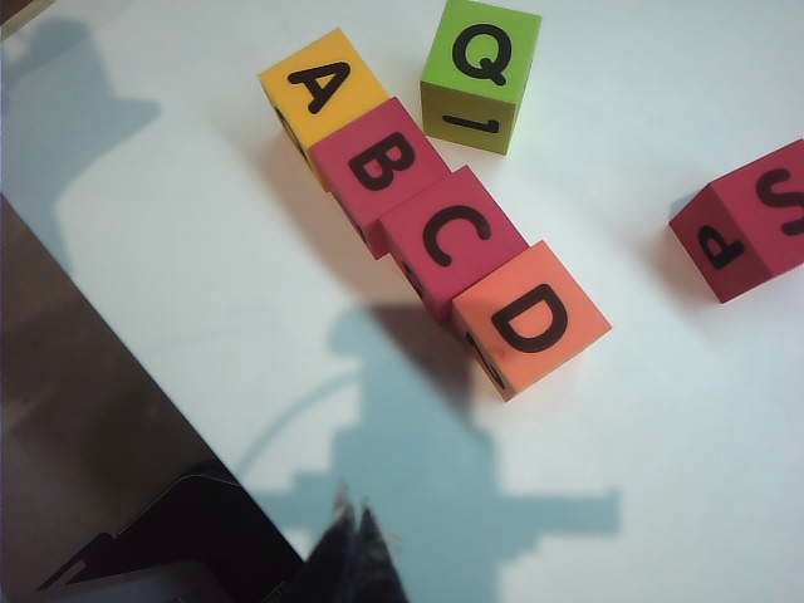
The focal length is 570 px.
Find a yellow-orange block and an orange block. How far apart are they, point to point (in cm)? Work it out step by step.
Yellow-orange block: at (322, 87), depth ≈ 28.4 cm
Orange block: at (525, 319), depth ≈ 24.8 cm
Offset across the image ≈ 14.8 cm
Depth offset = 28.4 − 24.8 = 3.6 cm
Distance = √(offset across the image² + depth offset²) = √(14.8² + 3.6²) = 15.2 cm
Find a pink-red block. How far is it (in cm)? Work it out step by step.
Position in the image: (741, 229)
Edge pixels: (731, 172), (781, 272)
Size in the image = √((781 − 731)² + (272 − 172)²) = 112 px
True size ≈ 4.9 cm
Depth = focal length × true size / size in the image = 570 × 4.9 / 112 = 24.9 cm
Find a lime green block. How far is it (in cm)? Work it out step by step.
Position in the image: (484, 44)
Edge pixels: (428, 61), (524, 85)
Size in the image = √((524 − 428)² + (85 − 61)²) = 99 px
True size ≈ 4.9 cm
Depth = focal length × true size / size in the image = 570 × 4.9 / 99 = 28.2 cm
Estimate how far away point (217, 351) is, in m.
0.307
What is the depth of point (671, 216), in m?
0.307
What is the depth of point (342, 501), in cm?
28.4
